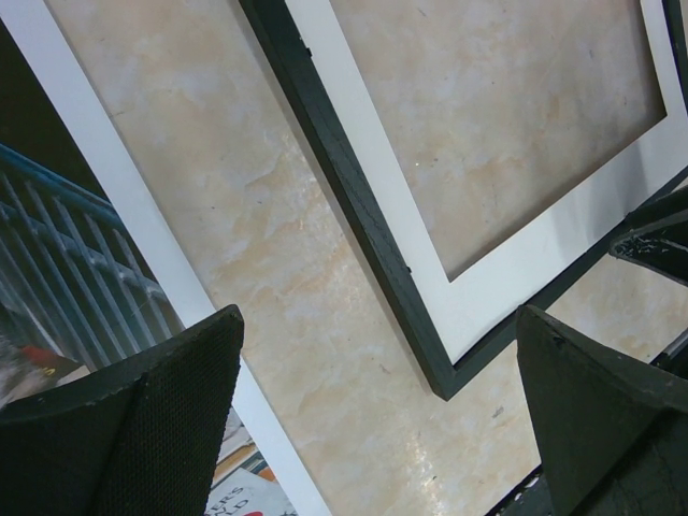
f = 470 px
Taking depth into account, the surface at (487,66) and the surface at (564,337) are 23.5 centimeters apart.
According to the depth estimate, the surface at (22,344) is 20.4 centimeters from the camera.
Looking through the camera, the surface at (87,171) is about 20.5 centimeters away.
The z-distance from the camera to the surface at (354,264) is 27.2 centimeters.
